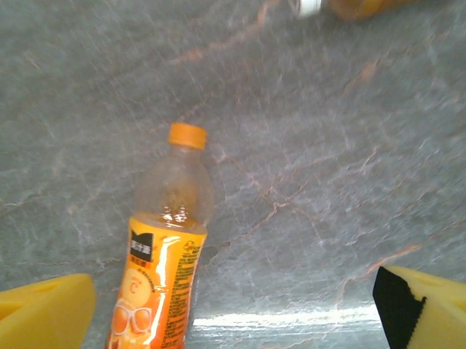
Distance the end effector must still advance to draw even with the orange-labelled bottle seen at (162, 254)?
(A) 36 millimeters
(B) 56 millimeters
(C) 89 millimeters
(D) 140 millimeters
(C) 89 millimeters
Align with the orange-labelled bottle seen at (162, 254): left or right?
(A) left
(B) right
(A) left
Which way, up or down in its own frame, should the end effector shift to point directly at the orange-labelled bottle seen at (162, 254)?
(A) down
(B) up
(A) down
